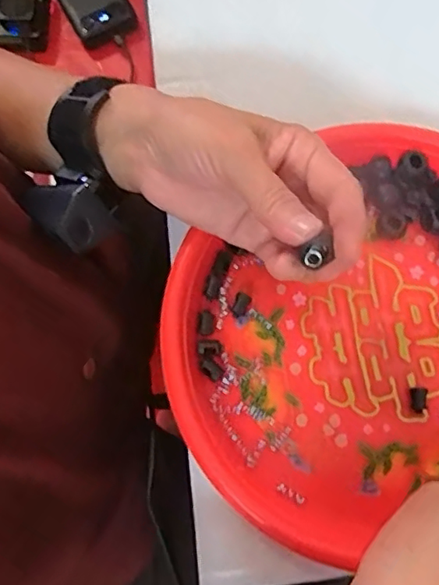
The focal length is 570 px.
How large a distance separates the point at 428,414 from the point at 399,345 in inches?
1.66

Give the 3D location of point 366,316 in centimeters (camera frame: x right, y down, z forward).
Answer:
(8.6, 1.4, 33.1)

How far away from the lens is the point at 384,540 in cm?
21.9

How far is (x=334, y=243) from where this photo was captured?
238mm

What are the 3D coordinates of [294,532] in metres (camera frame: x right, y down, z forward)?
(0.038, 0.122, 0.289)

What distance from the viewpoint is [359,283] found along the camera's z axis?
0.335 meters

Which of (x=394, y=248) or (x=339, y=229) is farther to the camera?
(x=394, y=248)

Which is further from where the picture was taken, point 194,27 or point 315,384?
point 194,27

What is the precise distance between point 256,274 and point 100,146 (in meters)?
0.114

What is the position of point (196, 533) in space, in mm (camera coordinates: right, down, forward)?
(-12, 133, 318)

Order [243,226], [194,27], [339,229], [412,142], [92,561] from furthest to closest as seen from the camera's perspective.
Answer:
[92,561], [194,27], [412,142], [243,226], [339,229]

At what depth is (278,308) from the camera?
33.4cm

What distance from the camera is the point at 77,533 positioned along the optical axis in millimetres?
394

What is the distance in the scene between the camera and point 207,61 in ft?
1.225

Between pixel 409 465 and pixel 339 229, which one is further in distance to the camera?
pixel 409 465

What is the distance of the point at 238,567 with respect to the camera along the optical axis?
31.3 centimetres

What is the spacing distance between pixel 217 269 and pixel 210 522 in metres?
0.141

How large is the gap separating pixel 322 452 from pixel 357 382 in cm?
4.4

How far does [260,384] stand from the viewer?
32.3 centimetres

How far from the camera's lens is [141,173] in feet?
0.964

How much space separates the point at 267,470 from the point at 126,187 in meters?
0.175

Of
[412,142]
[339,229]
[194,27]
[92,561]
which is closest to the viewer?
[339,229]

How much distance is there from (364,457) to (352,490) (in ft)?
0.063
